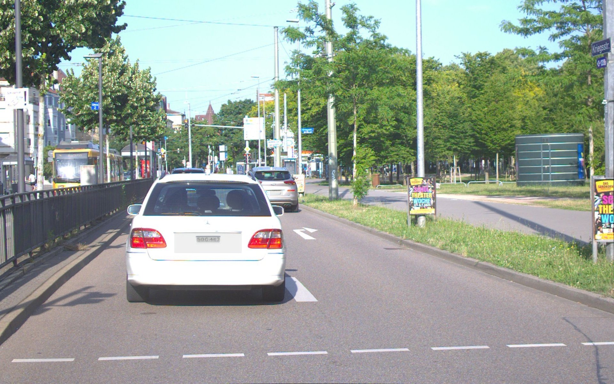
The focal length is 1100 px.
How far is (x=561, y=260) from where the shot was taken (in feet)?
50.6

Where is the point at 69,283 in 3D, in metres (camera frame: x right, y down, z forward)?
(-3.01, 1.21, 14.01)

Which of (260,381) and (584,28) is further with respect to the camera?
(584,28)

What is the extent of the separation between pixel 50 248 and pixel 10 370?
9.11 meters

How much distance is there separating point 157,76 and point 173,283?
1152 inches

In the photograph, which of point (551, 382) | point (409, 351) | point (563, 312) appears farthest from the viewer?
point (563, 312)

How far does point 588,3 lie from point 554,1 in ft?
6.18

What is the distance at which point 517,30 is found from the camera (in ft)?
116

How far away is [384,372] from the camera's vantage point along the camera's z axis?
832 centimetres

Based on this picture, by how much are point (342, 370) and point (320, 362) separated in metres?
0.47

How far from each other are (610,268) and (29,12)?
30.0 feet

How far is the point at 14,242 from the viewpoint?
14.0 metres

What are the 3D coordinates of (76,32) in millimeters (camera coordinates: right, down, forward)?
(-4124, -2790, 19778)

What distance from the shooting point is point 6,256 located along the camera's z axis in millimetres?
13300

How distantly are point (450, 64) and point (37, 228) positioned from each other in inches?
2386

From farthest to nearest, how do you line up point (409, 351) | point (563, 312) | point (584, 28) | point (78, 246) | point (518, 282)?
1. point (584, 28)
2. point (78, 246)
3. point (518, 282)
4. point (563, 312)
5. point (409, 351)

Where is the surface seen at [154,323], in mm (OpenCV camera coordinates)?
(-1494, 1334, 10922)

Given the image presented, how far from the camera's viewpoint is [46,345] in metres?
9.58

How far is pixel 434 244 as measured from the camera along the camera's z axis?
20963 millimetres

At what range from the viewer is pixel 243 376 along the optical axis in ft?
26.8

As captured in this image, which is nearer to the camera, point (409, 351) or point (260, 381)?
point (260, 381)

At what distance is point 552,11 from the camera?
110ft

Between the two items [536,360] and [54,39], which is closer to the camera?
[536,360]
